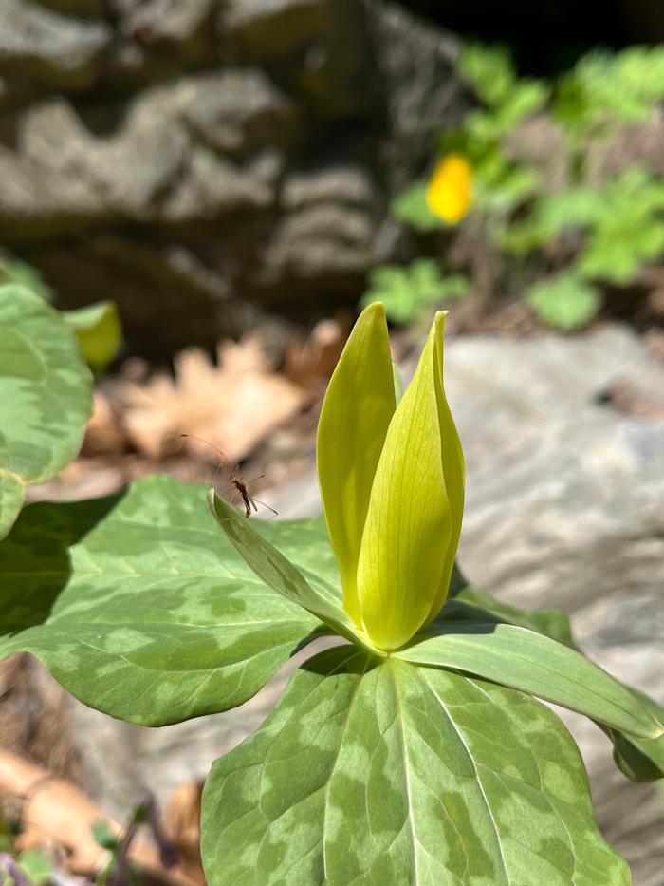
If I'm looking through this camera, how far away is the mottled green leaf near <403, 787>?
A) 373 mm
B) 171 mm
C) 252 mm
=> B
Need depth of point <406, 519> from the camera.
A) 823 mm
B) 379 mm
C) 174 mm
=> C
How far away does the yellow trillium flower near <391, 484> sit from the point where this was shot?
A) 88 mm
B) 653 mm
C) 336 mm
D) 172 mm
=> D
